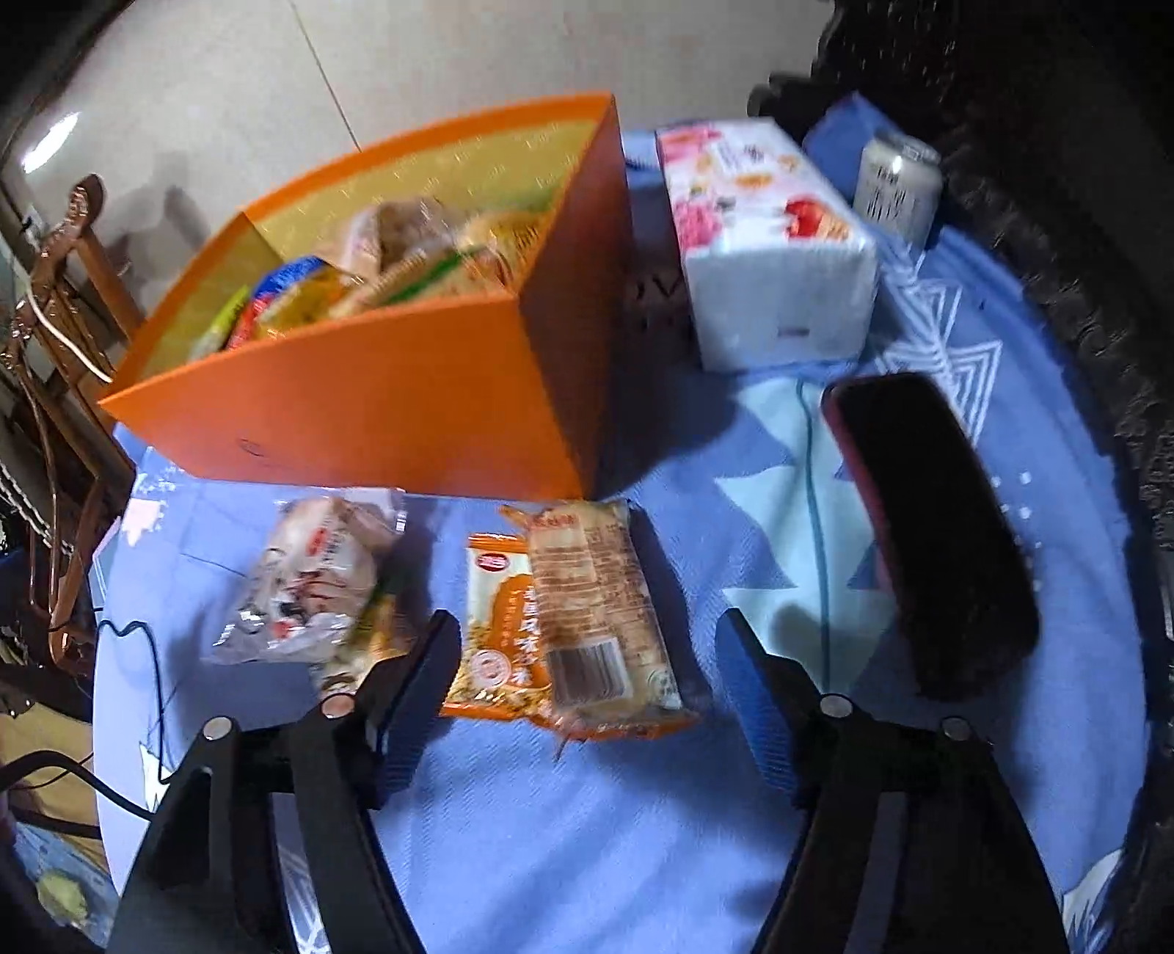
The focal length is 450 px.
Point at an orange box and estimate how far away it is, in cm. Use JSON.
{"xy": [470, 395], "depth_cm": 13.2}
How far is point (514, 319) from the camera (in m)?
0.102
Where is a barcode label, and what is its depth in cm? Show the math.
Pixel: (585, 674)
Edges: (551, 680), (625, 666)
Size in pixels = √((625 − 551)² + (680 − 666)²) = 75 px
Actual size ≈ 2.3 cm
Depth = focal length × actual size ÷ size in pixels = 450 × 2.3 ÷ 75 = 13.8 cm
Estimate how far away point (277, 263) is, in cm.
30.5
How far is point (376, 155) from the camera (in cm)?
22.5
